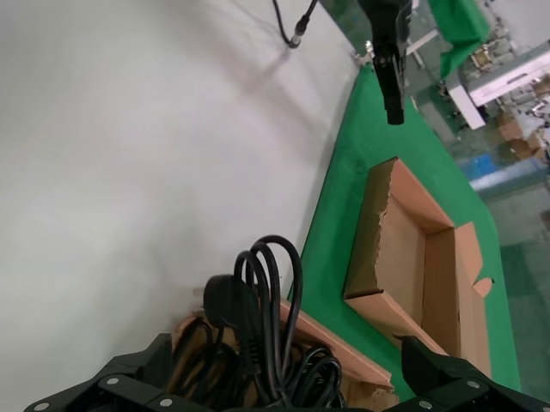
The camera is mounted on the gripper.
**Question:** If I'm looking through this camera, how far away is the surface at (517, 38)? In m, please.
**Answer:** Approximately 4.778 metres.

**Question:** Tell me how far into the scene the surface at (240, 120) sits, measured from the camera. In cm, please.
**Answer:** Roughly 41.0 centimetres.

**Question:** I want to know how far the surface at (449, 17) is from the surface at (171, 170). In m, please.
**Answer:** Approximately 3.677 metres.

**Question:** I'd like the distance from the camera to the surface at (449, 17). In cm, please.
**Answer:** It's about 308.3 centimetres away.

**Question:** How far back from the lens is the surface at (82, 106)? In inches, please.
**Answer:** Looks like 11.0 inches.

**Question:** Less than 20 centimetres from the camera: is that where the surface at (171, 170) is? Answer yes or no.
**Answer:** no

